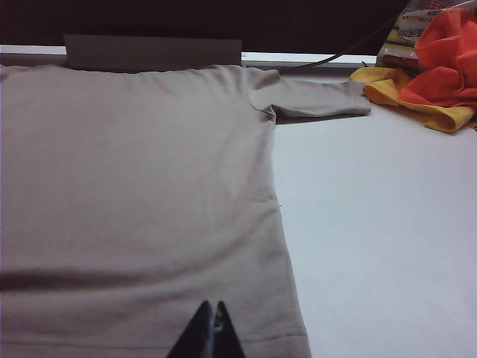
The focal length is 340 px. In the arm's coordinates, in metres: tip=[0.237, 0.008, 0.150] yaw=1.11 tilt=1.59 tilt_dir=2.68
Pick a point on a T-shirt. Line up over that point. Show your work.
T-shirt: pixel (134, 187)
Spot straight below the gripper: below the image
Error right in the image: about -0.116 m
Error up in the image: about 0.246 m
Image right, in the arm's axes = (cos(yaw), sin(yaw)) = (cos(1.11), sin(1.11)) = (0.445, 0.896)
Image up, in the arm's axes = (-sin(yaw), cos(yaw)) = (-0.896, 0.445)
Move = error right * image right + error up * image up = -0.116 * (0.445, 0.896) + 0.246 * (-0.896, 0.445) = (-0.272, 0.006) m
Target = tip + move = (0.237, 0.008) + (-0.272, 0.006) = (-0.035, 0.014) m
Distance to move = sqrt((-0.272)^2 + 0.006^2) = 0.272 m
Lined up already (within 0.02 m)? 0.272 >= 0.02, so no
